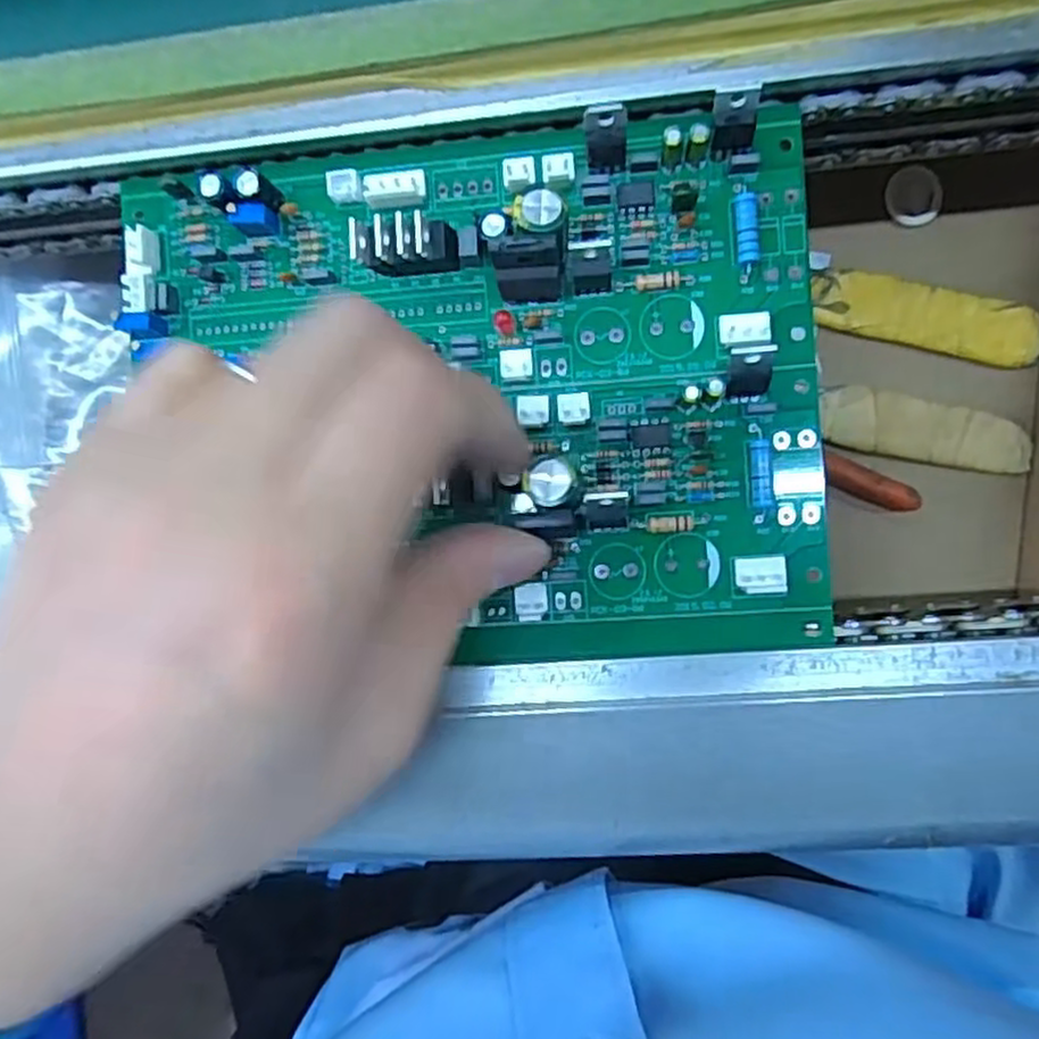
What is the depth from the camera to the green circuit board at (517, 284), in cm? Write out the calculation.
Opposite edges: (120, 320), (815, 325)
Actual size parallel to the image plane ≈ 17.4 cm
Size in the image = √((815 − 120)² + (325 − 320)²) = 695 px
Focal length ≈ 810 px
Distance from the camera = focal length × actual size / size in the image = 810 × 17.4 / 695 = 20.3 cm
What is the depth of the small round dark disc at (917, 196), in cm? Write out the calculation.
Opposite edges: (913, 164), (913, 228)
Actual size parallel to the image plane ≈ 2.3 cm
Size in the image = 228 − 164 = 64 px
Distance from the camera = focal length × actual size / size in the image = 810 × 2.3 / 64 = 29.1 cm
